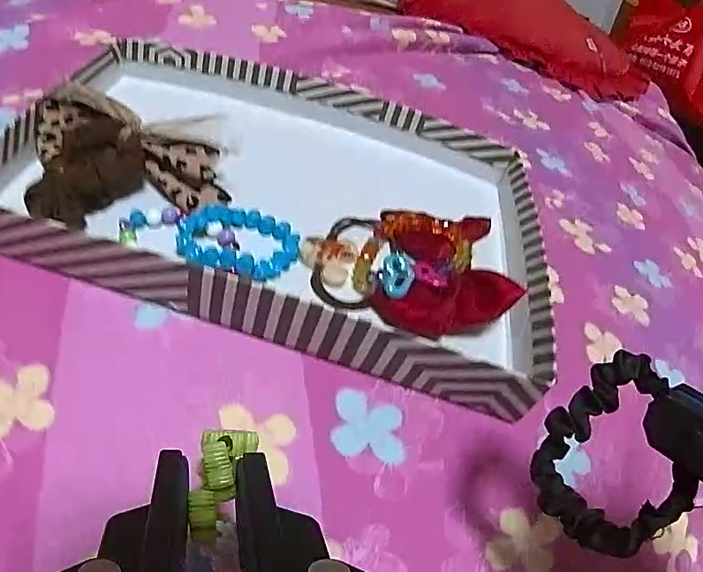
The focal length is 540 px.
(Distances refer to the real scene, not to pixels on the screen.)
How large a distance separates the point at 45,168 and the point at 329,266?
0.624 ft

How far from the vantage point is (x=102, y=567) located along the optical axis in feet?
0.226

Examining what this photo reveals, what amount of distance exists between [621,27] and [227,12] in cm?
119.2

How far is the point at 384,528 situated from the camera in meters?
0.215

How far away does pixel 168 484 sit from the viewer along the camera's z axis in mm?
97

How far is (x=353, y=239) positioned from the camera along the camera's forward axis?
1.090ft

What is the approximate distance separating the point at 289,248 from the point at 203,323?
2.67 inches

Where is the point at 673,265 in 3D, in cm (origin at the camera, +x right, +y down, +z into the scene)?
(31.9, -2.7, 46.5)

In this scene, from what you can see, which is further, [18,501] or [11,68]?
[11,68]

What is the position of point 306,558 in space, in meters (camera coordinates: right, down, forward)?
(-0.006, 0.045, 0.083)

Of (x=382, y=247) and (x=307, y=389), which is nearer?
(x=307, y=389)

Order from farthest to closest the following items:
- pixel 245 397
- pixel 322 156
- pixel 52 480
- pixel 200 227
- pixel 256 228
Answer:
pixel 322 156 → pixel 256 228 → pixel 200 227 → pixel 245 397 → pixel 52 480

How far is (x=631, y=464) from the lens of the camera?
282 mm

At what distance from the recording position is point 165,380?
0.231m

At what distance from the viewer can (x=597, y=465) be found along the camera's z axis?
0.273m

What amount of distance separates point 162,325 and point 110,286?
35 millimetres

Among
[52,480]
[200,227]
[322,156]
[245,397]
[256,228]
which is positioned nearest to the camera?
[52,480]

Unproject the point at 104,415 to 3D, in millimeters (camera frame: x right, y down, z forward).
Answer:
(-104, 55, 210)

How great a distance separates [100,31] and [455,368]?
479 mm

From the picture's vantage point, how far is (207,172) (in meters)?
0.305

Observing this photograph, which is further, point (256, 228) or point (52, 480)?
point (256, 228)

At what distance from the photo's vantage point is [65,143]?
0.283 meters

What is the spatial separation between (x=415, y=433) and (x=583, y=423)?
9.6 cm
